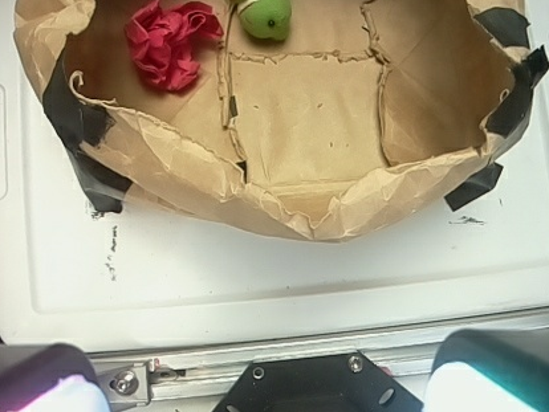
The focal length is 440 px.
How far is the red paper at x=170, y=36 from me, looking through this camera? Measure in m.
0.255
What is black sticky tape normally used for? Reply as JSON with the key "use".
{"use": "holding or sealing things together"}
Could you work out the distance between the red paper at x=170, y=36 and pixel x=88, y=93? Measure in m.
0.074
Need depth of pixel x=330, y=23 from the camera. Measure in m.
0.303
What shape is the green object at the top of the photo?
It is rounded, a bit like a fruit.
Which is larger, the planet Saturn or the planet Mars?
Saturn is much larger than Mars.
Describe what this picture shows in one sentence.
A brown paper container with black tape on its edges sits on a white surface, holding a crumpled red item and a rounded green object, with parts of a gripper at the bottom of the view.
